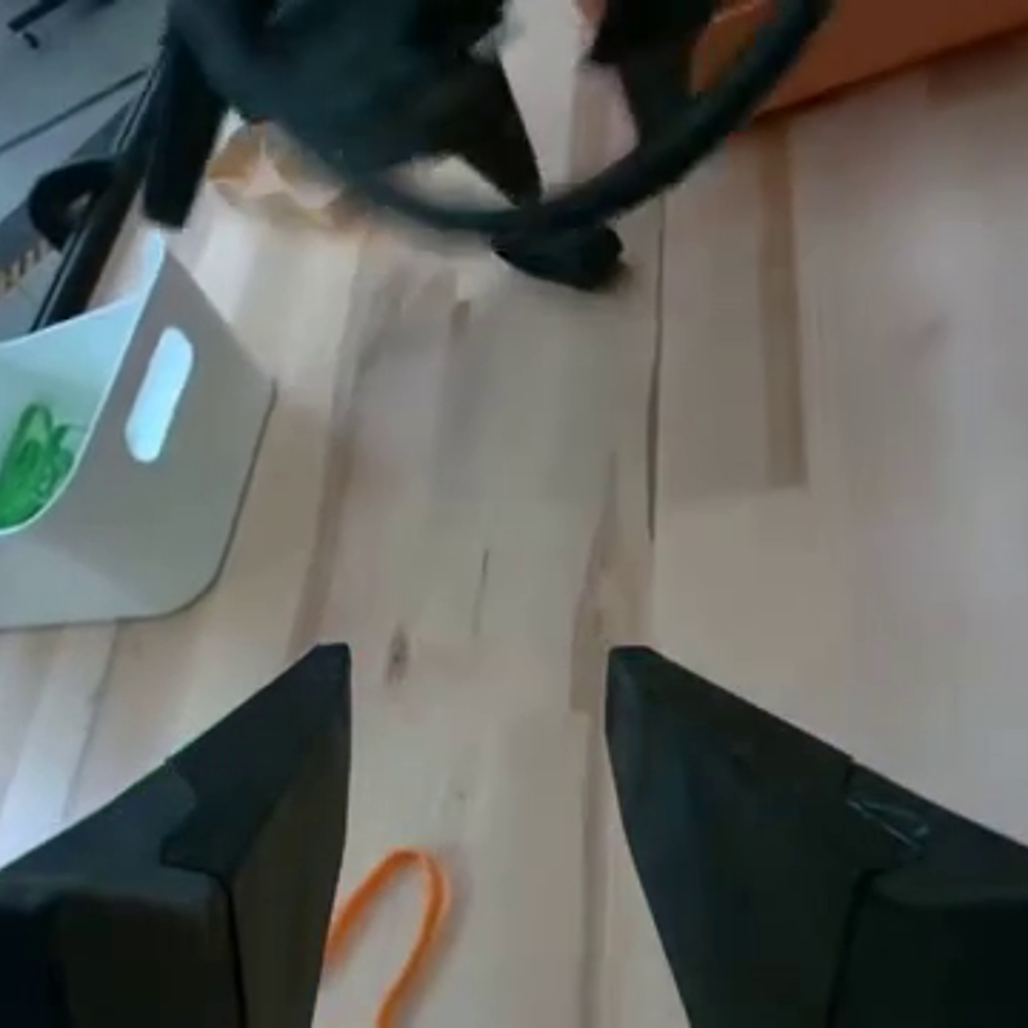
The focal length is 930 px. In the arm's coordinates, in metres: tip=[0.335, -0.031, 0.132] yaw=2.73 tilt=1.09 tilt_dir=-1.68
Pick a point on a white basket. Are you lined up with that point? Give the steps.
White basket: at (144, 372)
Spot straight below the gripper: (756, 946)
Offset right in the picture ≈ -0.161 m
Offset up in the picture ≈ 0.204 m
Picture right, in the arm's axes = (cos(yaw), sin(yaw)) = (cos(2.73), sin(2.73)) = (-0.916, 0.400)
Picture up, in the arm's axes = (-sin(yaw), cos(yaw)) = (-0.400, -0.916)
Move = offset right × picture right + offset up × picture up = -0.161 × (-0.916, 0.400) + 0.204 × (-0.400, -0.916) = (0.066, -0.251) m
Goal = tip + move = (0.335, -0.031) + (0.066, -0.251) = (0.401, -0.282) m
Length of the move = √(0.066² + (-0.251)²) = 0.260 m
Lined up (within 0.02 m)? 0.260 ≥ 0.02, so no
